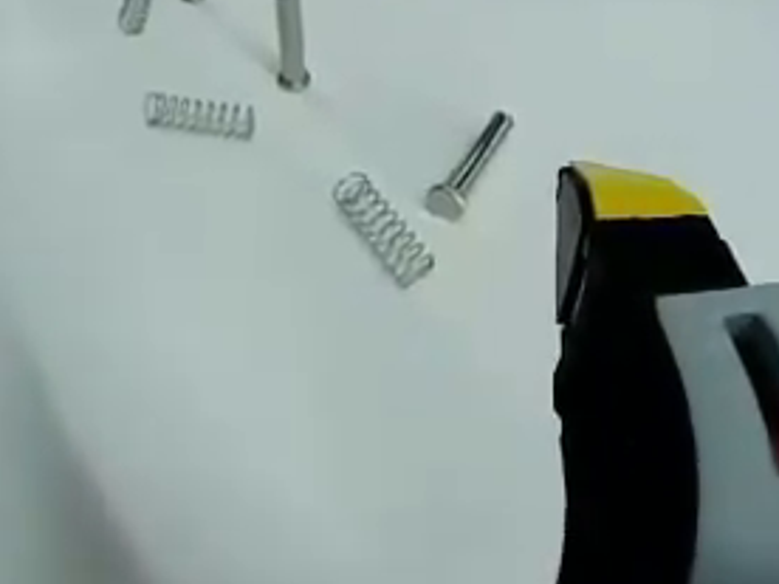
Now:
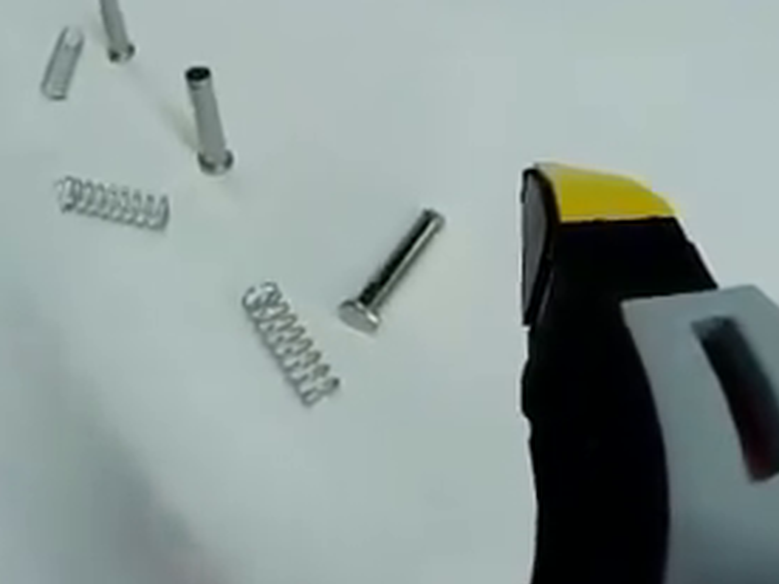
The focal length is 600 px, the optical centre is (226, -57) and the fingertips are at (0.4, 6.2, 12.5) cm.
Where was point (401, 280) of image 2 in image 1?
[483, 169]
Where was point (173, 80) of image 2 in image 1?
[250, 9]
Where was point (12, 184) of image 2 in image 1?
[97, 104]
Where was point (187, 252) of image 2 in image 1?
[272, 157]
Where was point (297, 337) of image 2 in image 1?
[390, 222]
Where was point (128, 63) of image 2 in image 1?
[200, 3]
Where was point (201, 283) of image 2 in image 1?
[287, 184]
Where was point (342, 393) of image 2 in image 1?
[435, 275]
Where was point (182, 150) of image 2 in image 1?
[260, 72]
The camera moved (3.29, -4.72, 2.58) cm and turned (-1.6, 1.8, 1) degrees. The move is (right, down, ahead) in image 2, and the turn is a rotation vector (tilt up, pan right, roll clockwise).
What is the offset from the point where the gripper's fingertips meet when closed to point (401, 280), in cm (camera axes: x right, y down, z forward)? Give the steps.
Match in image 1: (483, 169)
Lens distortion: too large to triangulate
Depth ≈ 21.0 cm
Right of the camera ≈ 7.2 cm
Down from the camera ≈ 13.9 cm
Offset = (right, down, depth) - fingertips = (7.2, 13.9, 21.0) - (0.4, 6.2, 12.5) = (6.8, 7.7, 8.5) cm
Between the fingers? no
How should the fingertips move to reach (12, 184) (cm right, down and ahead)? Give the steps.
Match in image 1: (97, 104)
Lens distortion: too large to triangulate
Depth ≈ 28.1 cm
Right of the camera ≈ -11.2 cm
Down from the camera ≈ 12.6 cm
Offset = (right, down, depth) - fingertips = (-11.2, 12.6, 28.1) - (0.4, 6.2, 12.5) = (-11.6, 6.4, 15.6) cm
Between the fingers? no
